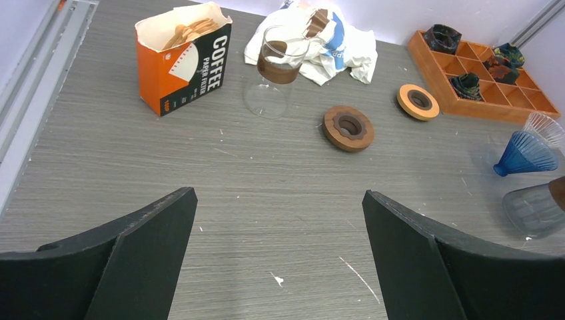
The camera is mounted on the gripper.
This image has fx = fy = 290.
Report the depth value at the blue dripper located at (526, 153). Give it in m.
0.544 m
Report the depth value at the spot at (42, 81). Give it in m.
0.445 m
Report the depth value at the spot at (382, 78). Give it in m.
0.688 m
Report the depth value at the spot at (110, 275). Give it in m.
0.076 m
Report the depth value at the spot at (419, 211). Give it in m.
0.498 m
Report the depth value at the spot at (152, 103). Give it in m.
0.440 m
